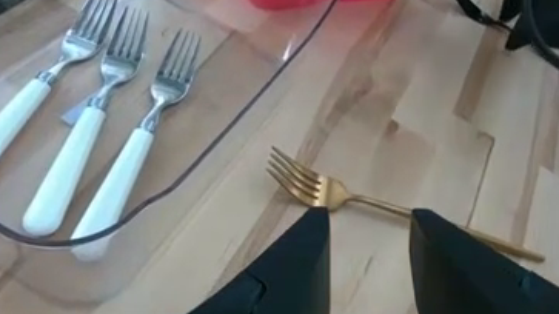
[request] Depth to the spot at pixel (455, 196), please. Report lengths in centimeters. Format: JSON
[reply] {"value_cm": 36.6}
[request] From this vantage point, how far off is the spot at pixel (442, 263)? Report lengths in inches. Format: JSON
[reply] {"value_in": 3.2}
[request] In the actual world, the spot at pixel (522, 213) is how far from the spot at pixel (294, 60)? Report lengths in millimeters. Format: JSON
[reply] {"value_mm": 216}
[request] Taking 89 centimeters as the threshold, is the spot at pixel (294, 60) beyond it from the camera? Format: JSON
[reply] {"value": false}
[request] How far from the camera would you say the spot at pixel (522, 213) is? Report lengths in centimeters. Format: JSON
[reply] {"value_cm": 37.2}
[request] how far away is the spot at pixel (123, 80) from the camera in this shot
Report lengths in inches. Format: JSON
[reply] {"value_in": 13.7}
